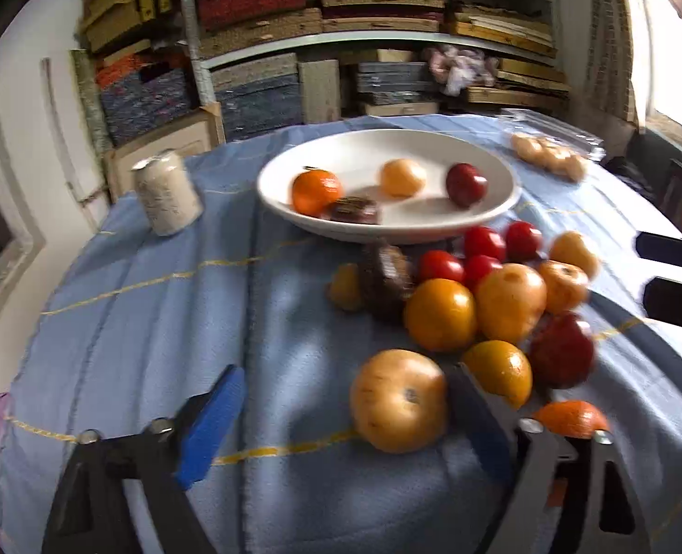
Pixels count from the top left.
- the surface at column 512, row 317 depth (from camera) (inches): 5
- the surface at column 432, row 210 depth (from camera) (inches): 10
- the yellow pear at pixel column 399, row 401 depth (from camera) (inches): 4
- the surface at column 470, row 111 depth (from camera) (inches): 45
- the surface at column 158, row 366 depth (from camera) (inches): 6
